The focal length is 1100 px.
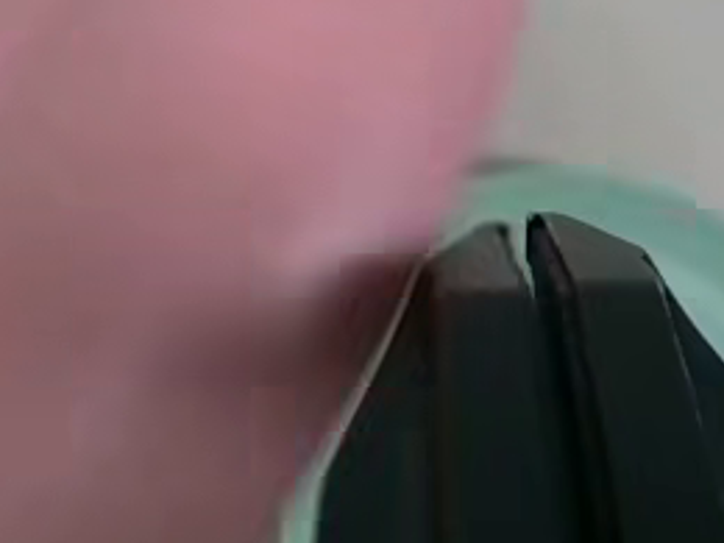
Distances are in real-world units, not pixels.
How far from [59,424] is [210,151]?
0.080 ft

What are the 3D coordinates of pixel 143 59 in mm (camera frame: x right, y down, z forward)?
(-18, -18, 93)

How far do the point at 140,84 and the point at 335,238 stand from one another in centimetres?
2.1

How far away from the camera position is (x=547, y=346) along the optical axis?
0.248 ft

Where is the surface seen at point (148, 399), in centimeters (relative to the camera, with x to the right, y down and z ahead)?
(-1.6, 0.9, 8.5)

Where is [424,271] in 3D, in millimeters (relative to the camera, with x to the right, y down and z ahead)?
(5, 0, 82)

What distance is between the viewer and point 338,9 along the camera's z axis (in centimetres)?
9.6

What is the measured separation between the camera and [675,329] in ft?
0.251

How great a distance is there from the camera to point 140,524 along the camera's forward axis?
8.6cm

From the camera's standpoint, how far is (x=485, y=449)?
0.219 feet

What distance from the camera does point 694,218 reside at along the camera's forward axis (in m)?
0.312

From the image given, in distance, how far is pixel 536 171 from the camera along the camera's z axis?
30.7 cm

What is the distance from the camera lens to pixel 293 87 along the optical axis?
9.3cm

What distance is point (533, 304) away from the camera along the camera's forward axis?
79mm
